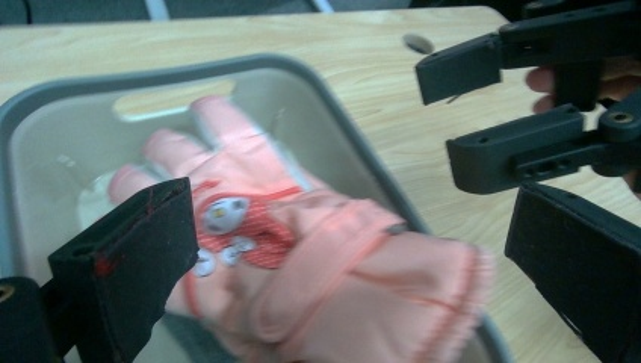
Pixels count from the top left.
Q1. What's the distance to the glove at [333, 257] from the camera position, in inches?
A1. Around 5.0 in.

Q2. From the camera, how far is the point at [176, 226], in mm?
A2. Around 75 mm.

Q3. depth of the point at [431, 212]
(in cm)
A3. Around 31.6 cm.

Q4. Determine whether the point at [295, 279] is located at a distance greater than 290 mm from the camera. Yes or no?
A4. No.

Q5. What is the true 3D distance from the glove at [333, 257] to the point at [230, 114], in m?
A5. Around 0.103 m.

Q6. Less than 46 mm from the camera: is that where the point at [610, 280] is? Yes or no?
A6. No.

